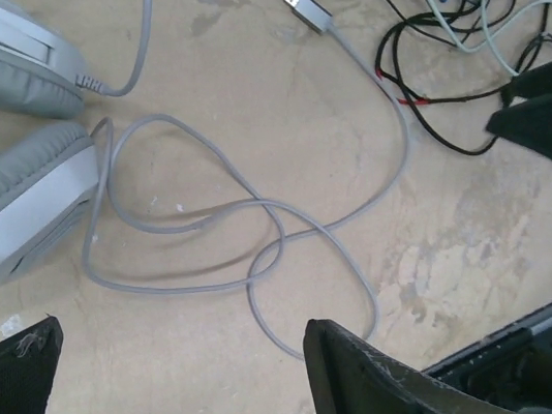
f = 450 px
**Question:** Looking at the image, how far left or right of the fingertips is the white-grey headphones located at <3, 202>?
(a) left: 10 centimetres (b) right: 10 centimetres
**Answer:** a

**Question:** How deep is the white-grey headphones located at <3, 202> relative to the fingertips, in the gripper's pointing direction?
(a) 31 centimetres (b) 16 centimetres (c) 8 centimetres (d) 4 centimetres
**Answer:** c

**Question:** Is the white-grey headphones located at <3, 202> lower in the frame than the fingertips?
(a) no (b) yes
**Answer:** a

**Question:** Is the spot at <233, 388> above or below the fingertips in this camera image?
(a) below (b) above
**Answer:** a

